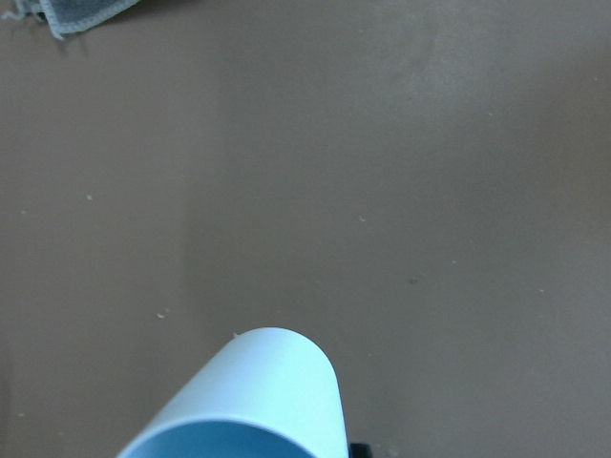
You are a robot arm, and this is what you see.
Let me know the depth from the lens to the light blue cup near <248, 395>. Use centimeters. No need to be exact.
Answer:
14 centimeters
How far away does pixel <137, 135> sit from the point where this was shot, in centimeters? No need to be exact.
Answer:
27 centimeters
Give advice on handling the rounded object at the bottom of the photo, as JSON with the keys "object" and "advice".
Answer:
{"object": "light blue cup", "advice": "Grip it gently around its sides and avoid squeezing hard, in case it is thin plastic."}
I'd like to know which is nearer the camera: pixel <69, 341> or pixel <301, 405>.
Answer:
pixel <301, 405>
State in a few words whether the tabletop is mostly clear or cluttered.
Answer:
mostly clear
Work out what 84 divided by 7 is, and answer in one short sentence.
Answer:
84 divided by 7 is 12.
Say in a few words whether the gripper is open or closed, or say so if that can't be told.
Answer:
can't tell, no jaws clearly visible
